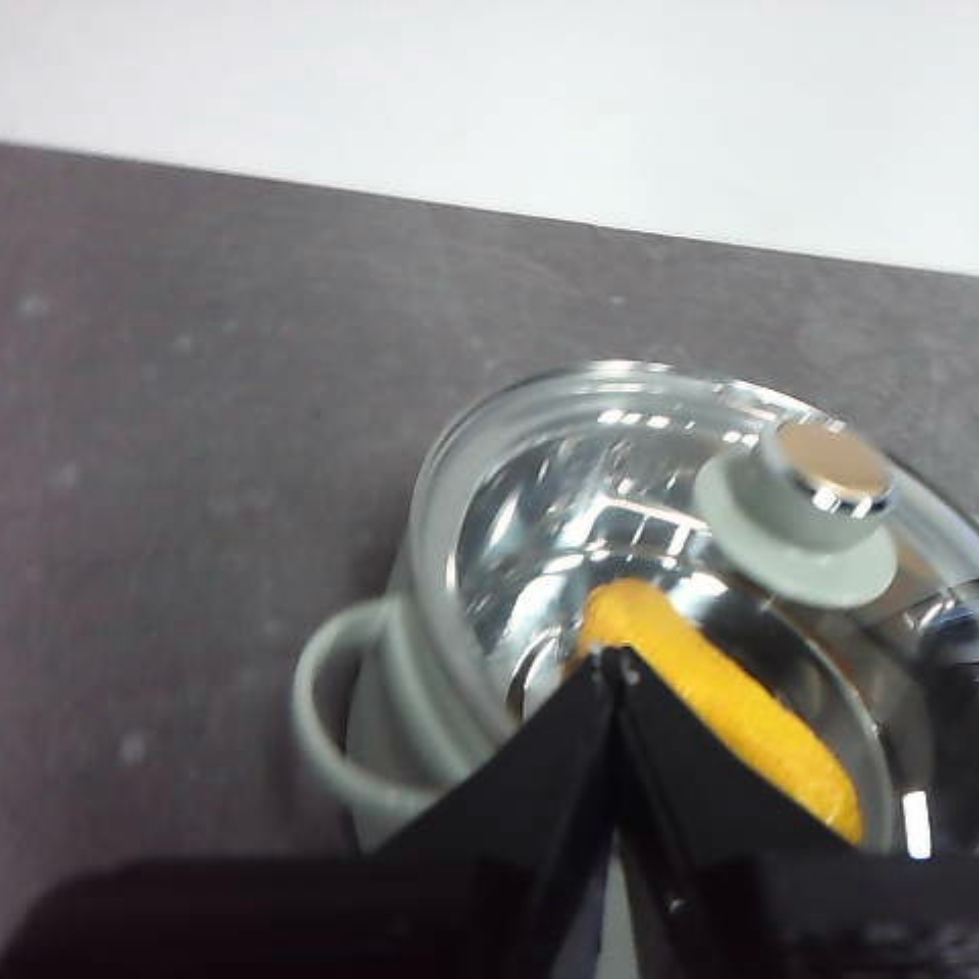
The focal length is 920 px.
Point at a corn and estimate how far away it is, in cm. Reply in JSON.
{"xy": [720, 700], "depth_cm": 34.3}
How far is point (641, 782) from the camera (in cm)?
9.7
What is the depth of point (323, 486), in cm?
48.5
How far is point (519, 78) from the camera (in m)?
0.728
